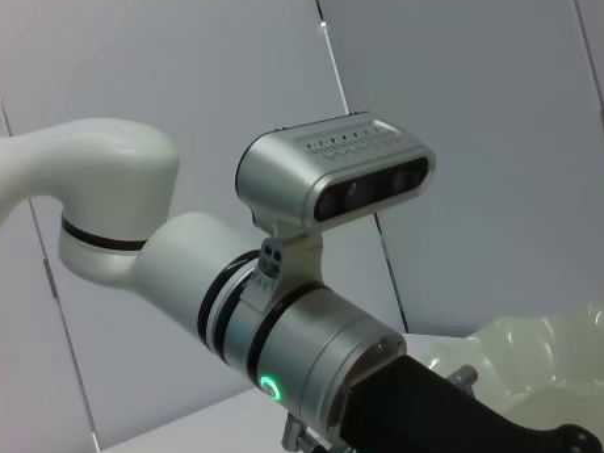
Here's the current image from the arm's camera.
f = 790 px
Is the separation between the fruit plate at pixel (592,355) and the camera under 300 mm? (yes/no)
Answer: no
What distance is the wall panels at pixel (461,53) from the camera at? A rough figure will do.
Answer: approx. 786 mm
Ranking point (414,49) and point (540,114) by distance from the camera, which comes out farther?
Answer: point (414,49)
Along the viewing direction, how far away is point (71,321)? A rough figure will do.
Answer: approx. 865 mm
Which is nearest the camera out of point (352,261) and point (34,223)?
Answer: point (34,223)
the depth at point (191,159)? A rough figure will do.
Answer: approx. 923 mm
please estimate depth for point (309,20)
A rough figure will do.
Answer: approx. 992 mm
